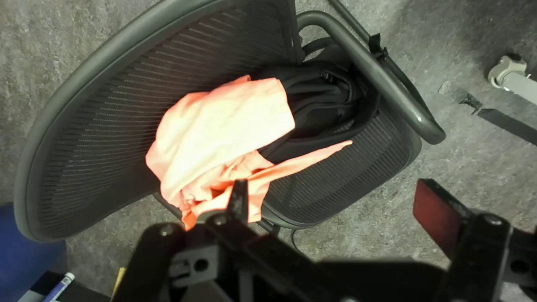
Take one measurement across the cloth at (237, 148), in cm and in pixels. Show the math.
Physical size ≈ 17.3 cm
Endpoints: (192, 93), (268, 185)
Apparent size = √((268 - 192)² + (185 - 93)²) = 119 px
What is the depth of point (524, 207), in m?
1.312
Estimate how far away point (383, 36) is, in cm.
112.0
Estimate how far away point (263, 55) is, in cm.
44.8
